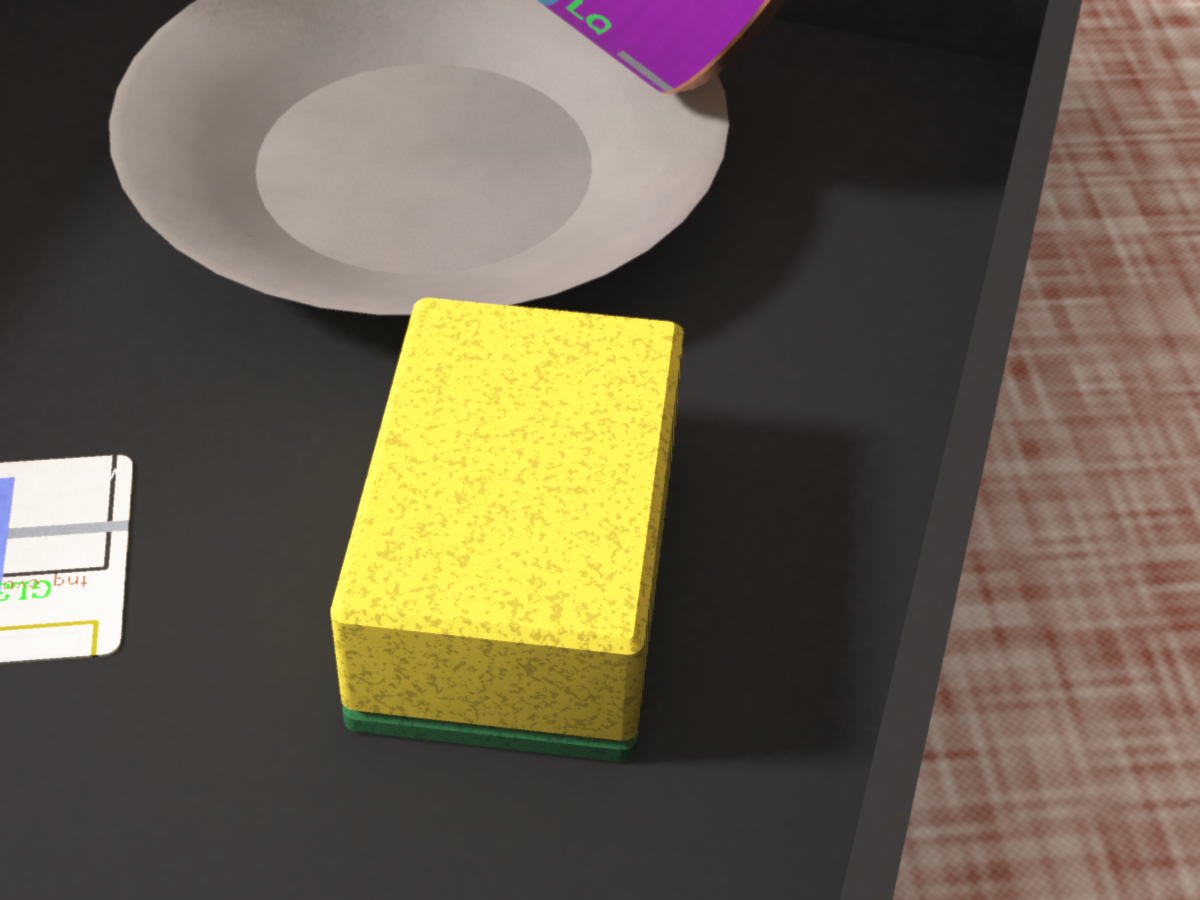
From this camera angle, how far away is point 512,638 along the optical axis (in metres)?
0.338

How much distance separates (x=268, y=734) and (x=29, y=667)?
0.167 feet

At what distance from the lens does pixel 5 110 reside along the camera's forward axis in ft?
1.628

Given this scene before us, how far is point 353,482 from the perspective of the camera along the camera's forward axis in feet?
1.345

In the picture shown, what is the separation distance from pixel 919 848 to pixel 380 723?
104mm

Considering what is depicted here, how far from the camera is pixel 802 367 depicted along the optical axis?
1.438 ft

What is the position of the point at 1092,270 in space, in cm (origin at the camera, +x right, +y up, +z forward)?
(12.1, 4.4, 46.9)

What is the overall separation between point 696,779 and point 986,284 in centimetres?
10.7

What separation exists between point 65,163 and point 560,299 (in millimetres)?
135

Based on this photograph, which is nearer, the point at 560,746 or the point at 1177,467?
the point at 560,746

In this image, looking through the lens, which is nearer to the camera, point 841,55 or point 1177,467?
point 1177,467

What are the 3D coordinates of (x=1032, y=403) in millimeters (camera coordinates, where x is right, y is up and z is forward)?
(99, 11, 436)

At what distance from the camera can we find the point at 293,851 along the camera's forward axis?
348 mm

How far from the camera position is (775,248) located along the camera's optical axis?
0.467 meters

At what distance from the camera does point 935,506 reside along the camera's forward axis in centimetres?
31.3

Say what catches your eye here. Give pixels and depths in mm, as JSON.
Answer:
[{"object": "plate", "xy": [404, 149], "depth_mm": 483}]

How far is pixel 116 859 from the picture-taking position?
0.345 m

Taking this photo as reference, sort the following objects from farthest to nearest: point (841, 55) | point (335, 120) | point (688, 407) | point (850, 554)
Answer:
point (841, 55) > point (335, 120) > point (688, 407) > point (850, 554)
